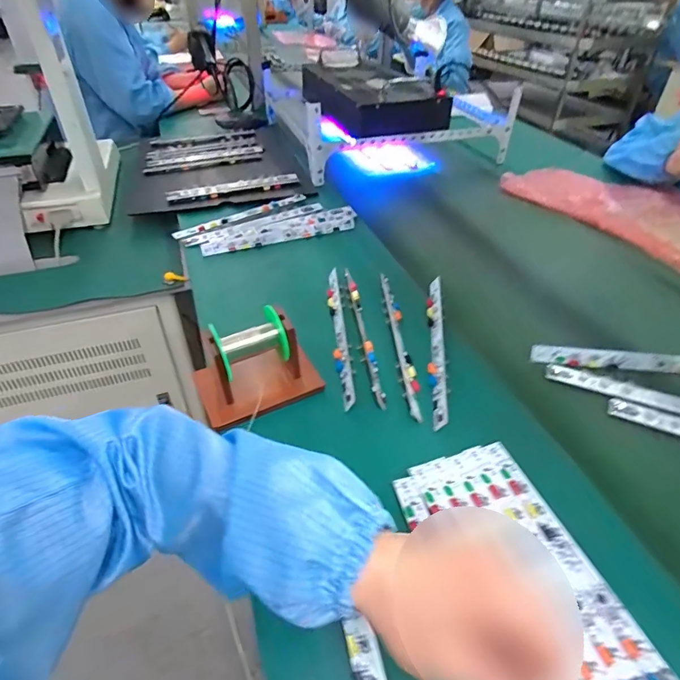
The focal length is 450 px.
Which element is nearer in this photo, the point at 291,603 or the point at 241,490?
the point at 291,603

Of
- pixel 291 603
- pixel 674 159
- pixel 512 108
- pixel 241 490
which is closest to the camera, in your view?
pixel 291 603

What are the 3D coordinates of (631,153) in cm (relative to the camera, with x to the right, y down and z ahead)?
(64.8, -41.4, 99.1)

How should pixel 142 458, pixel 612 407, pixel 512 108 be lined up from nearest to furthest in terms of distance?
pixel 142 458 → pixel 612 407 → pixel 512 108

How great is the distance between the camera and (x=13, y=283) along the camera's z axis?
0.79 meters

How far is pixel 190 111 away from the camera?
4.784 feet

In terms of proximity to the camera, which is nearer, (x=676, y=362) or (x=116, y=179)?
(x=676, y=362)

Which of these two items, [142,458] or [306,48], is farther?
[306,48]

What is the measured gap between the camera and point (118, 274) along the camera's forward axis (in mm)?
809

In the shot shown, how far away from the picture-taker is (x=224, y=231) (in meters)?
0.84

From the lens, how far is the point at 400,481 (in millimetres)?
446

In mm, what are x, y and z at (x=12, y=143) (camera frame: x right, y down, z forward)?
(-660, -395, 899)

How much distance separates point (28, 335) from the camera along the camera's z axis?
78.9 centimetres

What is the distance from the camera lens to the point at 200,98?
56.83 inches

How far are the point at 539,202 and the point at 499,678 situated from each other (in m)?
0.93

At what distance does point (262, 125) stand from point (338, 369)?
1042mm

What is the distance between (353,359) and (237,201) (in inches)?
21.62

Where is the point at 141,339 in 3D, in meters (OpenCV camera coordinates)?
(-0.387, -0.002, 0.869)

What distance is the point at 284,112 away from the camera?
135.1cm

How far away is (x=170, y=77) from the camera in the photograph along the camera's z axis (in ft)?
5.33

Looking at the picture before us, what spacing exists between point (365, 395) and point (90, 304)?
0.54 m

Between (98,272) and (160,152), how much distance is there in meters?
0.49

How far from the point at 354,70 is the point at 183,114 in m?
0.58
